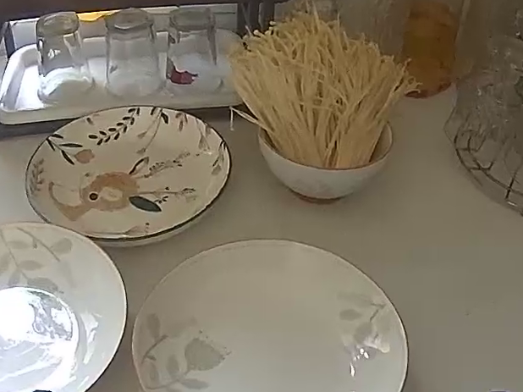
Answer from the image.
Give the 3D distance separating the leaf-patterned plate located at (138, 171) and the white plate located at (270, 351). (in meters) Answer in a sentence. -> It's about 0.226 m.
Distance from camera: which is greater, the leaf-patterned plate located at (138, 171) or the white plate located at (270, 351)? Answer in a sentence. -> It's the leaf-patterned plate.
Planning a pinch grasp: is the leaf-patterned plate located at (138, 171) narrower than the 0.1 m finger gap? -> no
